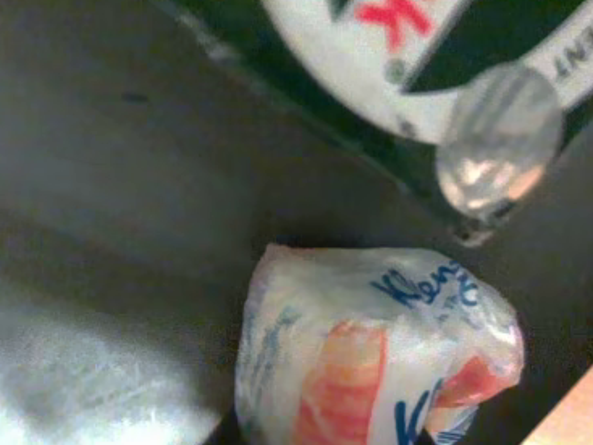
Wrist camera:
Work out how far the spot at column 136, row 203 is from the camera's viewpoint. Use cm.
About 7.4cm.

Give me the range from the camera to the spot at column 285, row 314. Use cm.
6.8cm.

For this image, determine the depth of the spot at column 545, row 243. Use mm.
About 96mm from the camera.

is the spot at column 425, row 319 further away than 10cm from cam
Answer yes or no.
no

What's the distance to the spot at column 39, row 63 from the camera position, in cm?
Estimated at 6.3cm.

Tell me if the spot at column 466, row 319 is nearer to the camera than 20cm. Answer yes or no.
yes

